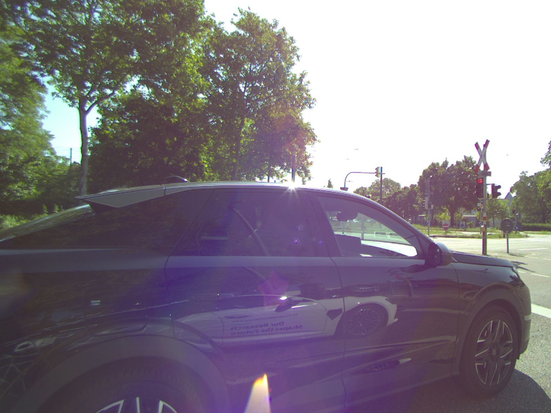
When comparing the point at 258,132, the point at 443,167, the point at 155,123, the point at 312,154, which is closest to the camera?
the point at 258,132

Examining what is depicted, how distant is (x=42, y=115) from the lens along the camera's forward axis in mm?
21044

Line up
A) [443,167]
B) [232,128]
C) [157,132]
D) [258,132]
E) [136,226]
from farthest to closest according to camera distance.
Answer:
1. [443,167]
2. [157,132]
3. [258,132]
4. [232,128]
5. [136,226]

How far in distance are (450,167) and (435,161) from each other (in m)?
4.07

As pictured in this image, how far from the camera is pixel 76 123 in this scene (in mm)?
16819

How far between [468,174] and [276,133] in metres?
53.9

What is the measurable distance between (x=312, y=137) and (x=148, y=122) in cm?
1159

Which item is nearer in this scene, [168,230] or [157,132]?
[168,230]

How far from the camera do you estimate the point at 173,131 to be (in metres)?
26.6

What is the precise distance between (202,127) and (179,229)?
23.9m

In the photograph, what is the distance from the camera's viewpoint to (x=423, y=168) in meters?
64.0

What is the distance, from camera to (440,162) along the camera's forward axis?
6190 cm

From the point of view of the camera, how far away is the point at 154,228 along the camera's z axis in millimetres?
1864

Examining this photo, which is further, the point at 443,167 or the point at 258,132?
the point at 443,167

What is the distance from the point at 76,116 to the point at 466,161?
63406 millimetres

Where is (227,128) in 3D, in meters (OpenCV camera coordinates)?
(-2.62, -4.12, 19.82)

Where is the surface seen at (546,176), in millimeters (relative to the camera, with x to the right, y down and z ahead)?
(41095, -4447, 50914)

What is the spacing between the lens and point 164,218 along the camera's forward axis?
6.29 ft

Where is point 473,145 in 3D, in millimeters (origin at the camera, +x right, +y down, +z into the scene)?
(8168, -2428, 14106)

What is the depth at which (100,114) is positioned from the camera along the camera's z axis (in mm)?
18256

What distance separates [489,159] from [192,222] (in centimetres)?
1474

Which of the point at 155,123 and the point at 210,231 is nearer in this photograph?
the point at 210,231

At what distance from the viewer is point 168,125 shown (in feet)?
86.7
